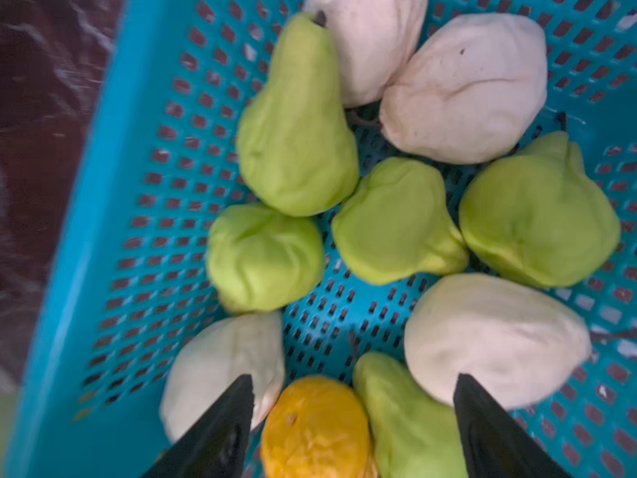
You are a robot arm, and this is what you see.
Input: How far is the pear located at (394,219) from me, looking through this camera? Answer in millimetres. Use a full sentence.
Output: The distance between the lens and the pear located at (394,219) is 143 mm.
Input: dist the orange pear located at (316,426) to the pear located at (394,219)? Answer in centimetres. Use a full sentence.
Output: Measured point to point, the orange pear located at (316,426) and the pear located at (394,219) are 12.7 cm apart.
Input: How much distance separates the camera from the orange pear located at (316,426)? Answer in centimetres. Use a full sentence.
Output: Relative to the camera, the orange pear located at (316,426) sits at a depth of 16.4 cm.
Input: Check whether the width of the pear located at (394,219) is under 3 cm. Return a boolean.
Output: False
